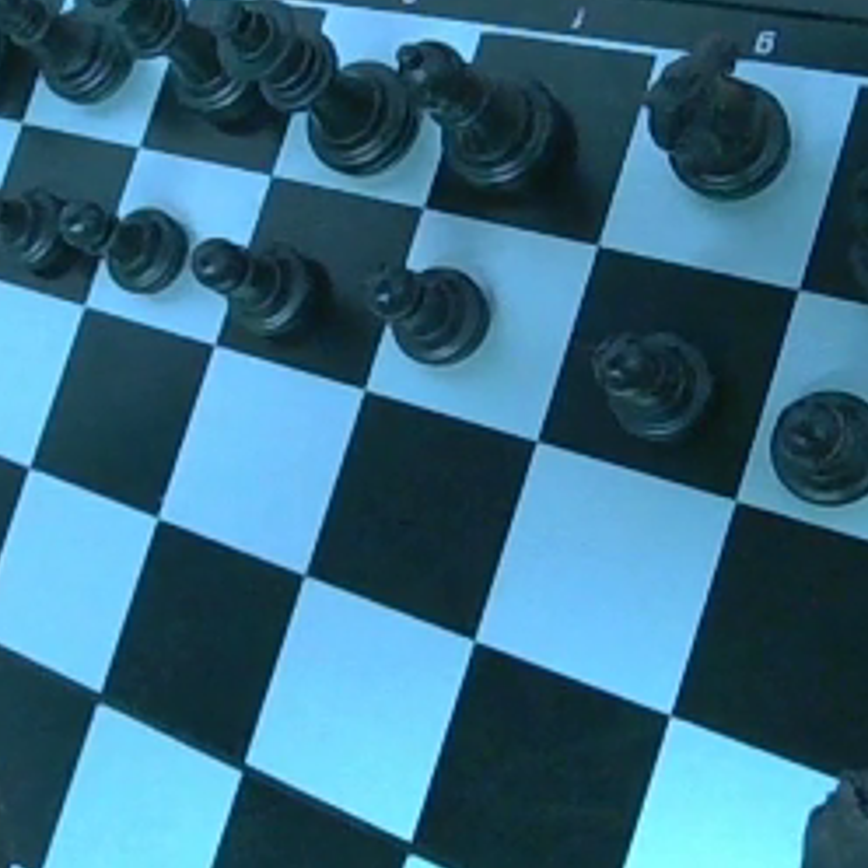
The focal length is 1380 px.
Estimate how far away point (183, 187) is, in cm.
25.0
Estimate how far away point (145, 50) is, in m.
0.228
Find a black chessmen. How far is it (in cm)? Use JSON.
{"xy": [722, 131], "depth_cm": 18.9}
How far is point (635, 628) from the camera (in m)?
0.196
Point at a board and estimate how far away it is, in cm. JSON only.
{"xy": [411, 705], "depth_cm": 20.9}
